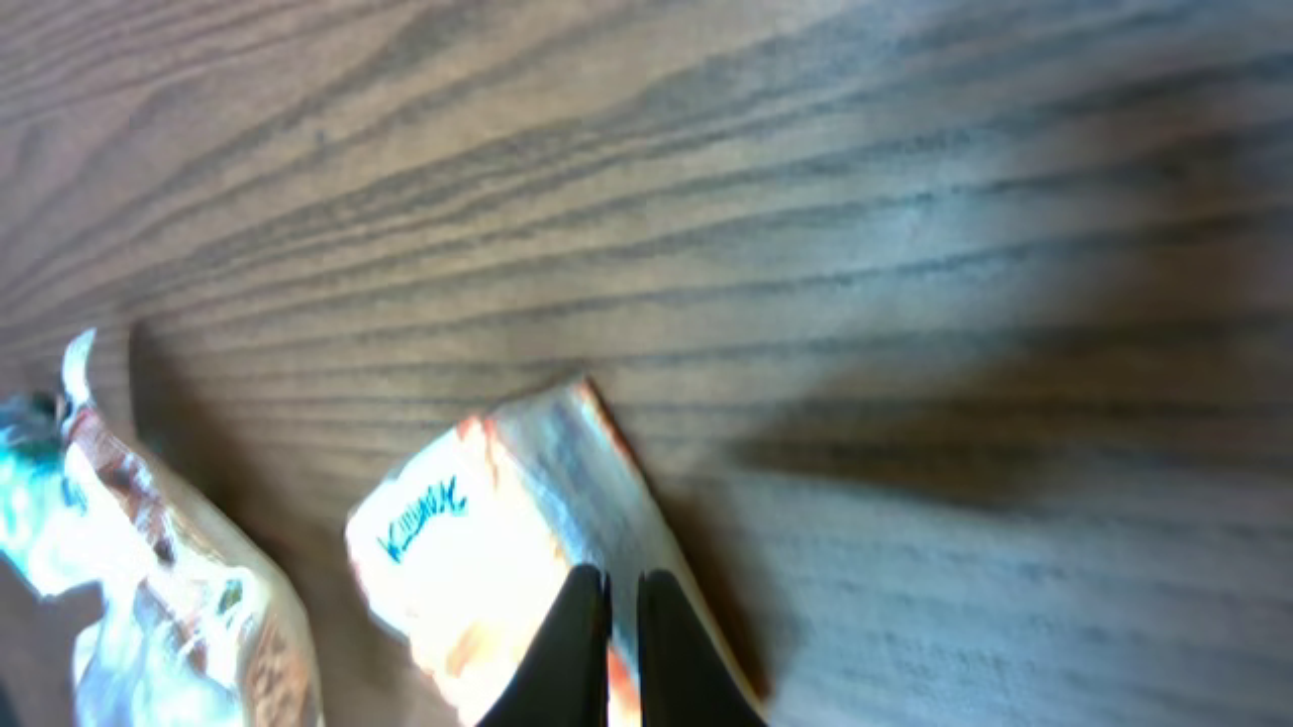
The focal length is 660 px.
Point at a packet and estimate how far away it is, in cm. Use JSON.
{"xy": [518, 501], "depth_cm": 10.6}
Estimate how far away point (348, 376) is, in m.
0.160
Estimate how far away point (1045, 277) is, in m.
0.082
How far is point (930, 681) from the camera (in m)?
0.105
